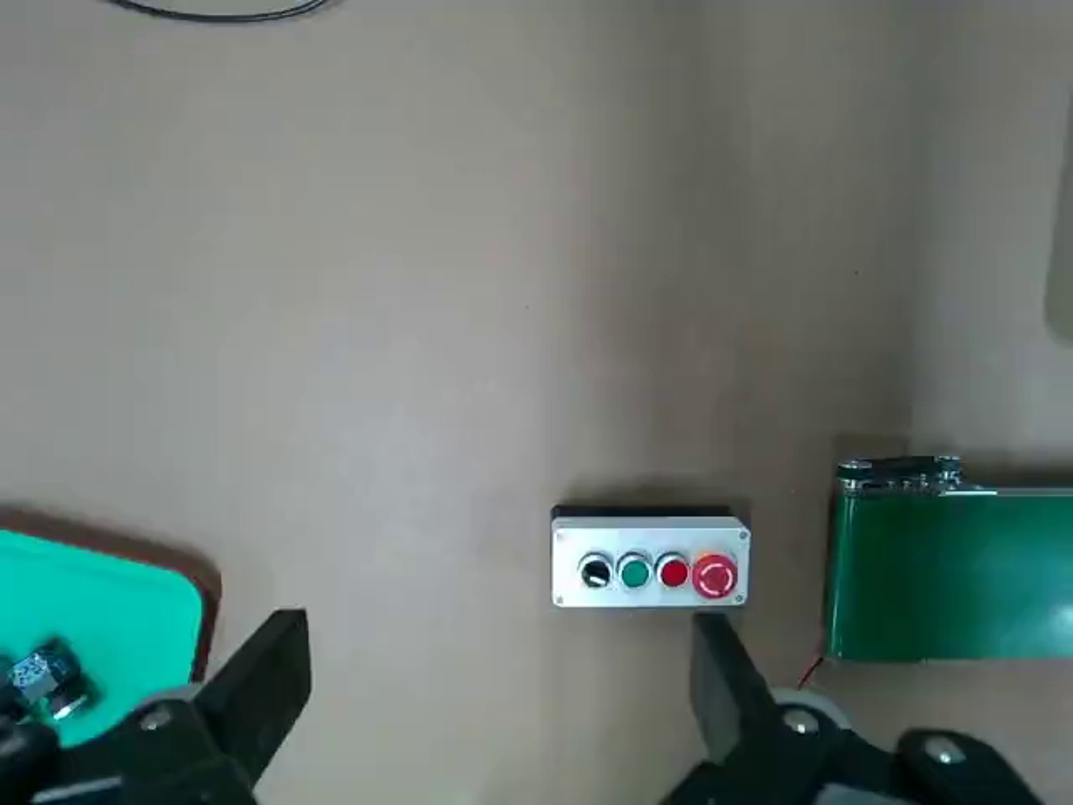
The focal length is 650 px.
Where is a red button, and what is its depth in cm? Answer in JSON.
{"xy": [713, 571], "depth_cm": 54.6}
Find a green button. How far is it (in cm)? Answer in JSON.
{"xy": [634, 574], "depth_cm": 55.2}
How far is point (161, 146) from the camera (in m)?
0.568
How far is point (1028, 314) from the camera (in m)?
0.599
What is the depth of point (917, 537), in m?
0.565
